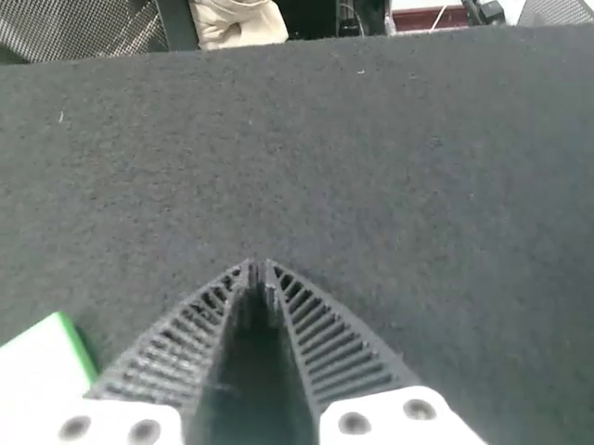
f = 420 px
**How far is the surface at x=190, y=182 from me, looking through this camera? (Unit: cm) Roughly is fine.**
16

**Where along the depth axis is the surface at x=311, y=367, counting from the camera? (Unit: cm) Roughly is fine.**
9

**I'm checking: the surface at x=421, y=213 further than 10 cm from the camera? Return a boolean.**
true

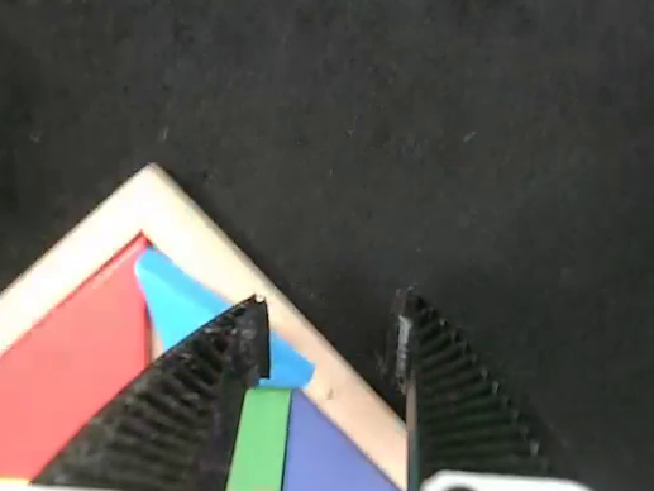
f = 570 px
**How far is the surface at x=101, y=372 from me, looking through this camera? (Unit: cm) Roughly is fine.**
15

**Where along the depth axis is the surface at x=67, y=298, counting from the camera? (Unit: cm) Roughly is fine.**
14

**I'm checking: the surface at x=300, y=123 further than 7.7 cm from the camera? Return a boolean.**
true

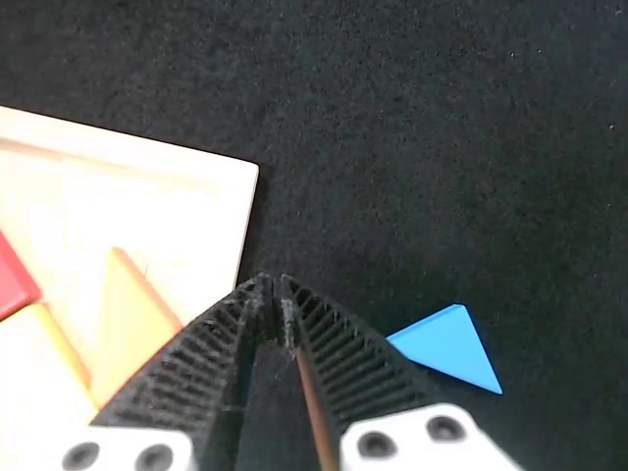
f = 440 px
**How far is the surface at x=563, y=181 from me, looking through this camera? (Unit: cm) Roughly is fine.**
17

**Where along the depth axis is the surface at x=290, y=409, counting from the camera? (Unit: cm) Roughly is fine.**
16

**I'm checking: the surface at x=74, y=91 further than 30 cm from the camera? Return a boolean.**
false

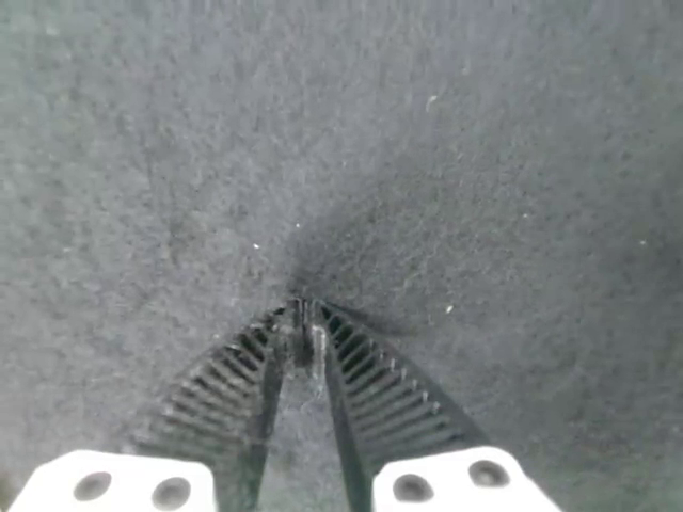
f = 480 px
**How far is the surface at x=237, y=435 from me, looking through this camera? (Unit: cm) Roughly is fine.**
8

**Where along the depth axis is the surface at x=383, y=116, counting from the camera? (Unit: cm) Roughly is fine.**
10

**I'm checking: the surface at x=391, y=366 further than 8 cm from the camera? Return a boolean.**
true

